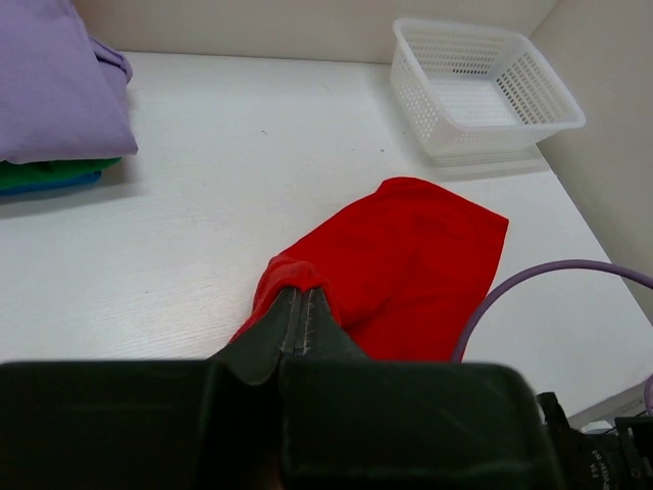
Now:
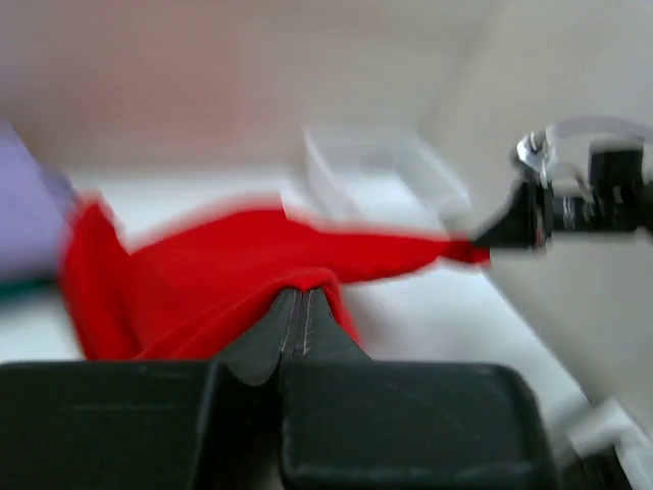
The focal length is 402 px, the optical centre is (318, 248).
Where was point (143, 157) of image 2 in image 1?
[211, 46]
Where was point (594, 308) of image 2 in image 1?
out of view
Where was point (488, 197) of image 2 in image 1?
[613, 125]
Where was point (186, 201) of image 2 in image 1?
[255, 101]
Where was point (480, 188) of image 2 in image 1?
[604, 113]
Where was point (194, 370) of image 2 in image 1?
on the gripper
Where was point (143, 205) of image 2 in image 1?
[209, 103]
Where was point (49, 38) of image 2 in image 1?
out of view
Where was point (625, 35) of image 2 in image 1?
out of view
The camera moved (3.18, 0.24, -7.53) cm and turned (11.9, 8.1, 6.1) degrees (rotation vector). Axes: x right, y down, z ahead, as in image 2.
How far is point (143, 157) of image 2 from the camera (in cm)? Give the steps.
Match in image 1: (211, 46)
Lens distortion: small
Corrected for the turn = (211, 46) rotated by (-11.9, -8.1, -6.1) degrees = (142, 149)
Parallax in y = 149 - 157 = -8 px, too small to triangulate
Estimated depth ~ 74.8 cm
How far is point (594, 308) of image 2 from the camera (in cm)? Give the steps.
Match in image 1: out of view, so can't triangulate
Estimated depth ~ 78.4 cm
